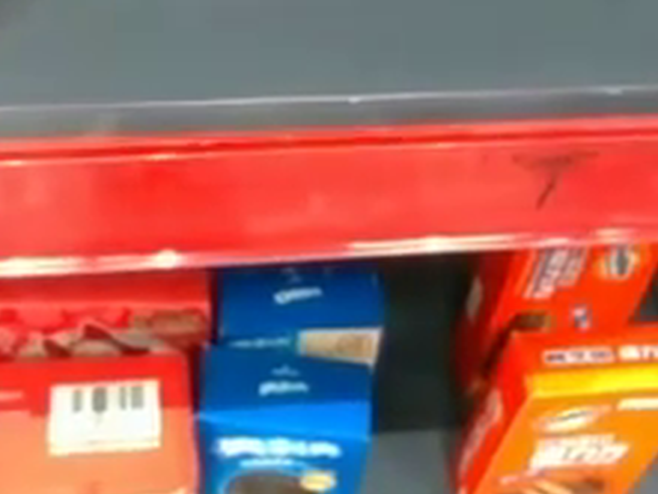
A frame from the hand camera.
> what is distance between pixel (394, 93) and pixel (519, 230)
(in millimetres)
60 mm
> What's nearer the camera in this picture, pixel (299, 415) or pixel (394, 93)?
pixel (394, 93)
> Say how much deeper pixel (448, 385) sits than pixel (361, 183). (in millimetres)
415 mm
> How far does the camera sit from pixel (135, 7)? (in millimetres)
302 mm
